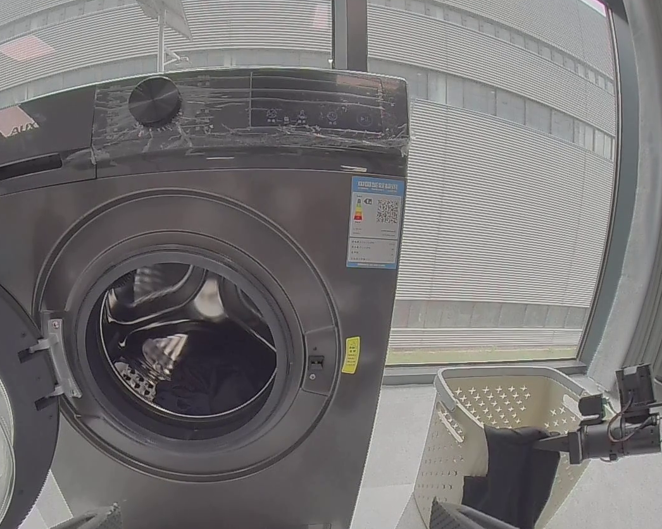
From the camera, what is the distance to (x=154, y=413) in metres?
0.466

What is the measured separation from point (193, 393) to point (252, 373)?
0.410ft

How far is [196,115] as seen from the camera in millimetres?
348

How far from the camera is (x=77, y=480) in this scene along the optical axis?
396 mm

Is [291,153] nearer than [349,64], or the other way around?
[291,153]

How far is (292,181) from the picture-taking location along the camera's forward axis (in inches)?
15.20

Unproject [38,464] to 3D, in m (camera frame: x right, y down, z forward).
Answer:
(-0.413, 0.266, 0.290)

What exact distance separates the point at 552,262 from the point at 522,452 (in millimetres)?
1280

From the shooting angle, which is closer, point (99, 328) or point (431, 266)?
point (99, 328)

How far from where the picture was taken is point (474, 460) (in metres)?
0.509

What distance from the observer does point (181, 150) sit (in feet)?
1.152

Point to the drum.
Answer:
[192, 361]

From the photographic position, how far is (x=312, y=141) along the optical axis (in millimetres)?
375

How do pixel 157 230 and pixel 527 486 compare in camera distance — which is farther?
pixel 527 486

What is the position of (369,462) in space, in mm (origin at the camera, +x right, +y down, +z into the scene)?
(130, 554, 832)

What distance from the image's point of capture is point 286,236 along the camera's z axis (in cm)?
39.9

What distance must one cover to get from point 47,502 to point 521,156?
2004 mm

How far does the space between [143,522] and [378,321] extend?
23.10 inches
